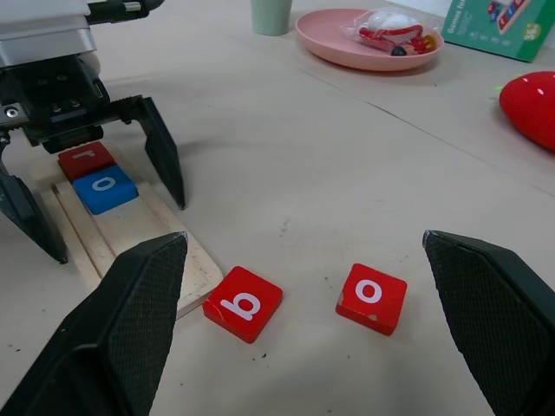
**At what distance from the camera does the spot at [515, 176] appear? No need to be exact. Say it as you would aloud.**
eleven inches

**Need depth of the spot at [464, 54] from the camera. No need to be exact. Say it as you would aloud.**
eighteen inches

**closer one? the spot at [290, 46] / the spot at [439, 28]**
the spot at [290, 46]

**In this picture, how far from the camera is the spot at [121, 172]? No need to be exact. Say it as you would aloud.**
nine inches

